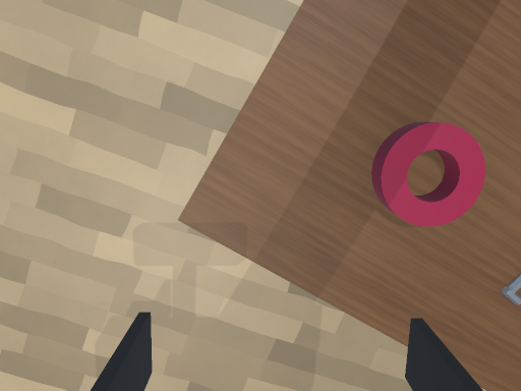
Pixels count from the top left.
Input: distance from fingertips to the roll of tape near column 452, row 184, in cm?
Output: Approximately 16.4 centimeters.
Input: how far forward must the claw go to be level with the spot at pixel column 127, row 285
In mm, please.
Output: Approximately 126 millimeters.
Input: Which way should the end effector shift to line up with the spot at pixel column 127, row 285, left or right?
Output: Left.
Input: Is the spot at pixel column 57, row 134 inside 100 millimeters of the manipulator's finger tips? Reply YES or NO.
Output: NO.
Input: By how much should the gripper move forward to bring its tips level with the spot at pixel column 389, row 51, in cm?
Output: Approximately 12.4 centimeters.
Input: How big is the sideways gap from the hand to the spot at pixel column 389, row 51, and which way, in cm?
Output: 7.2 centimeters to the right.
